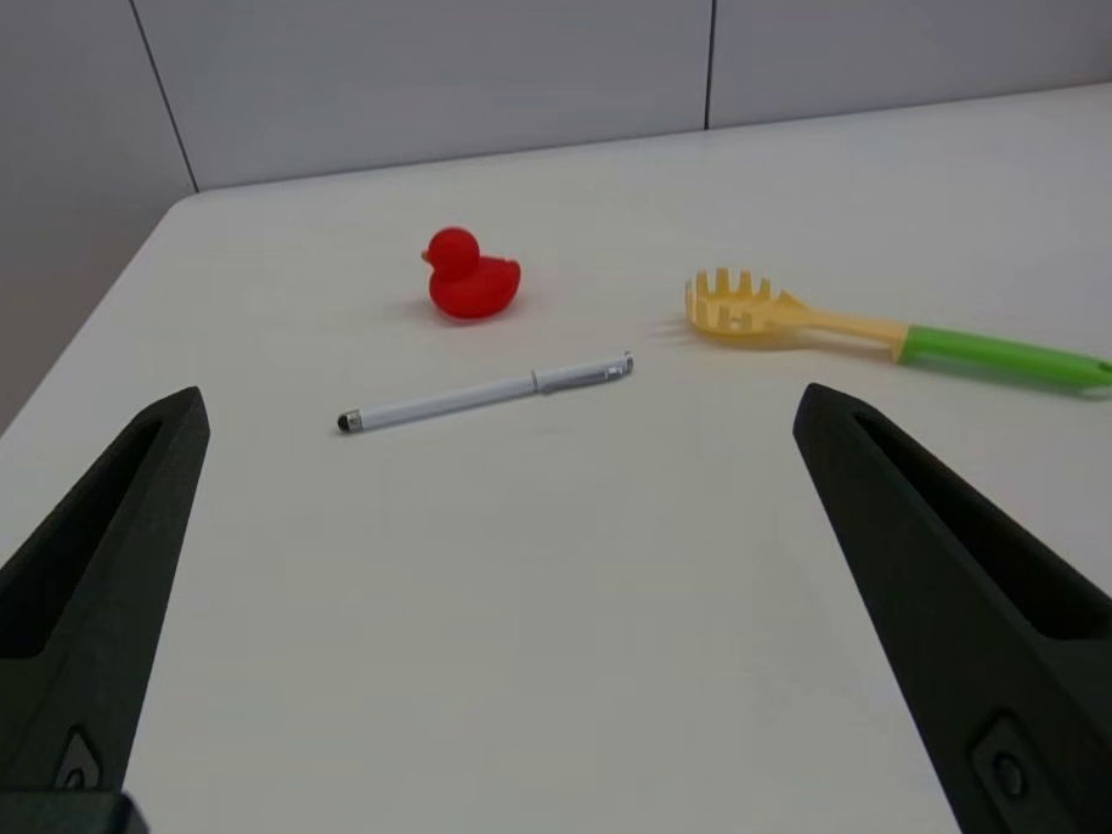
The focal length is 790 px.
Q: Taking horizontal pixel position as a number rising toward the right, does the red rubber duck score higher than the green handle?
A: no
Q: Should the camera pan left to bring the green handle to the centre of the shot?
A: no
